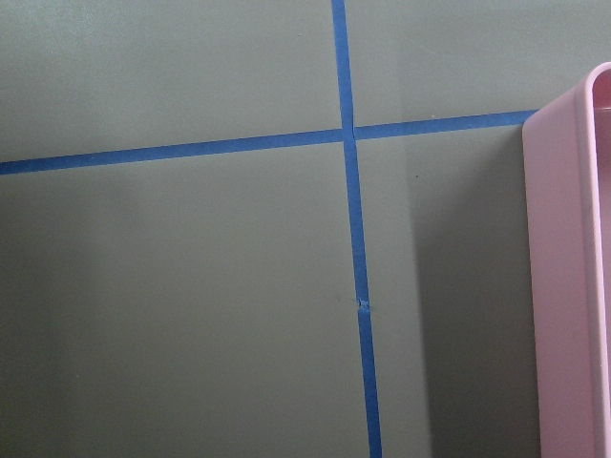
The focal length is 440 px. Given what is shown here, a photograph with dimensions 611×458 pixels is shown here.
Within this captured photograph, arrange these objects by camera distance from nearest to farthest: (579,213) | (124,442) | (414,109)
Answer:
(579,213) → (414,109) → (124,442)

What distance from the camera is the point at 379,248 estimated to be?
0.350 metres

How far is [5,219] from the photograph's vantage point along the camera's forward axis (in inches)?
14.31

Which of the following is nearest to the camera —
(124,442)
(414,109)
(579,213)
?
(579,213)

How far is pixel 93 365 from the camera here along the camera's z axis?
0.367 metres

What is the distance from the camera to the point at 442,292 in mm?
349

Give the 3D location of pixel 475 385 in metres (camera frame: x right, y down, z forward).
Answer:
(0.135, 0.123, 0.352)

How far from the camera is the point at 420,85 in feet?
1.120

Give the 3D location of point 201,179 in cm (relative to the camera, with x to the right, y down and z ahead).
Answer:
(-8.3, -4.1, 35.4)

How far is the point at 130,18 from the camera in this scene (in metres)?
0.349

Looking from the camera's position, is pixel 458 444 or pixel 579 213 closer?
pixel 579 213

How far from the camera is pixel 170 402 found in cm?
36.5

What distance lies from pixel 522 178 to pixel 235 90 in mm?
233

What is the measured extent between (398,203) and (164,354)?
225 millimetres

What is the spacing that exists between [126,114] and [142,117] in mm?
13

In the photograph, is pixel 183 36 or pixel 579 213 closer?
pixel 579 213

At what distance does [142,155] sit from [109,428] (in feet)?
0.751

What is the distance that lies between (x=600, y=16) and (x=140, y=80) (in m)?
0.356

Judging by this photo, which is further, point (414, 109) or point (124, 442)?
point (124, 442)

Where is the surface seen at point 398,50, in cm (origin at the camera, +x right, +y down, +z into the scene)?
(7.1, -13.9, 34.1)

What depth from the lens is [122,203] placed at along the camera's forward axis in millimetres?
358

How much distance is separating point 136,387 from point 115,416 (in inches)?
1.20

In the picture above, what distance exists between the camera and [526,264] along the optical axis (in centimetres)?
34.5
